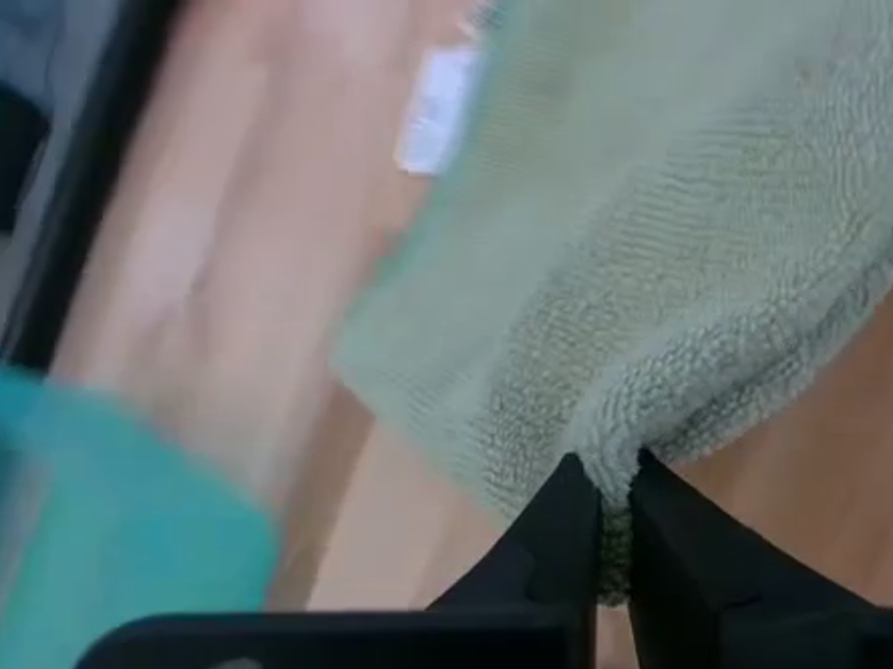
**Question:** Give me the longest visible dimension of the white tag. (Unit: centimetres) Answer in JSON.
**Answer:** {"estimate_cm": 5.2}

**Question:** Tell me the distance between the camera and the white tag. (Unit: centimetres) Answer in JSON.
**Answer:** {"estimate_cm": 25.0}

